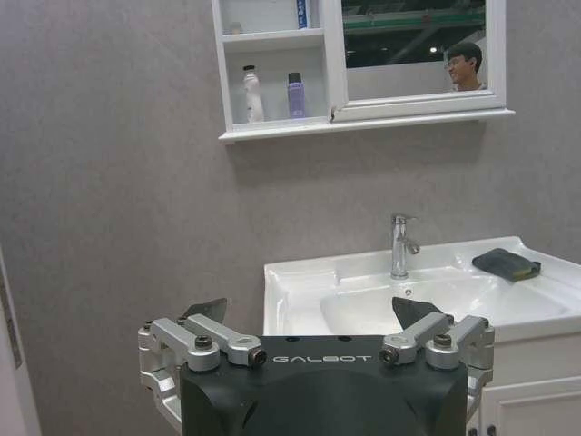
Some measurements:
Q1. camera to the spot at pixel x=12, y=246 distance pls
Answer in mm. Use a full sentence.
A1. The spot at pixel x=12, y=246 lies at roughly 981 mm from the camera.

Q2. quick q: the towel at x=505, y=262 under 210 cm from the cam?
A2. Yes.

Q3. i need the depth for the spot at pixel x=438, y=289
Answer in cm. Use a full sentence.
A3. Looking through the camera, the spot at pixel x=438, y=289 is about 95.1 cm away.

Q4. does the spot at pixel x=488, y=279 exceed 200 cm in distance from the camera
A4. No.

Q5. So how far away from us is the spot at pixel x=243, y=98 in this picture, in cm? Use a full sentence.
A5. From the viewpoint of this photo, the spot at pixel x=243, y=98 is 92.5 cm away.

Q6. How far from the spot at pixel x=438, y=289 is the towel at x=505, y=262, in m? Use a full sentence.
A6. The straight-line distance between the towel at x=505, y=262 and the spot at pixel x=438, y=289 is 0.181 m.

